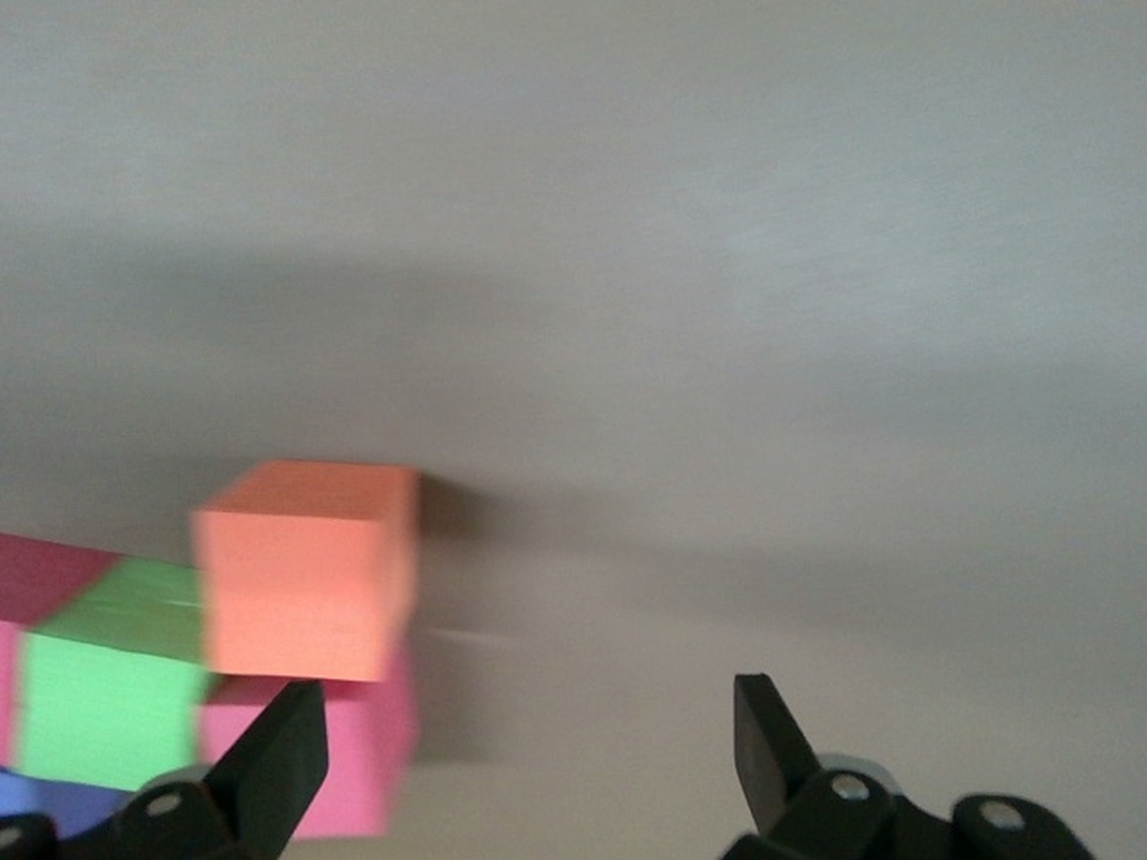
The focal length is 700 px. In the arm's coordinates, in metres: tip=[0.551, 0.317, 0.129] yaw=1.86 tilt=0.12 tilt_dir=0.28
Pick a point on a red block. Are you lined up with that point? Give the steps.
Red block: at (305, 545)
Where the gripper would land: (548, 500)
Gap right in the image ~ -0.078 m
Gap up in the image ~ 0.007 m, ignoring height (the point only appears below the landing spot because of the viewpoint)
Image right, in the arm's axes = (cos(yaw), sin(yaw)) = (cos(1.86), sin(1.86)) = (-0.285, 0.958)
Image up, in the arm's axes = (-sin(yaw), cos(yaw)) = (-0.958, -0.285)
Move = gap right * image right + gap up * image up = -0.078 * (-0.285, 0.958) + 0.007 * (-0.958, -0.285) = (0.016, -0.077) m
New position = tip + move = (0.551, 0.317) + (0.016, -0.077) = (0.567, 0.240) m
Distance to move = sqrt(0.016**2 + (-0.077)**2) = 0.079 m
Lined up (within 0.02 m)? 0.079 >= 0.02, so no
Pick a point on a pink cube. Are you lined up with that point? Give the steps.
Pink cube: at (371, 721)
Where the gripper would land: (548, 500)
Gap right in the image ~ -0.066 m
Gap up in the image ~ -0.069 m
Image right, in the arm's axes = (cos(yaw), sin(yaw)) = (cos(1.86), sin(1.86)) = (-0.285, 0.958)
Image up, in the arm's axes = (-sin(yaw), cos(yaw)) = (-0.958, -0.285)
Move = gap right * image right + gap up * image up = -0.066 * (-0.285, 0.958) + (-0.069) * (-0.958, -0.285) = (0.085, -0.044) m
New position = tip + move = (0.551, 0.317) + (0.085, -0.044) = (0.636, 0.273) m
Distance to move = sqrt(0.085**2 + (-0.044)**2) = 0.096 m
Lined up (within 0.02 m)? 0.096 >= 0.02, so no
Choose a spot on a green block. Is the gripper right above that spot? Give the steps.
Green block: at (117, 679)
Where the gripper would land: (548, 500)
Gap right in the image ~ -0.152 m
Gap up in the image ~ -0.044 m
Image right, in the arm's axes = (cos(yaw), sin(yaw)) = (cos(1.86), sin(1.86)) = (-0.285, 0.958)
Image up, in the arm's axes = (-sin(yaw), cos(yaw)) = (-0.958, -0.285)
Move = gap right * image right + gap up * image up = -0.152 * (-0.285, 0.958) + (-0.044) * (-0.958, -0.285) = (0.085, -0.133) m
New position = tip + move = (0.551, 0.317) + (0.085, -0.133) = (0.636, 0.184) m
Distance to move = sqrt(0.085**2 + (-0.133)**2) = 0.158 m
Lined up (within 0.02 m)? 0.158 >= 0.02, so no
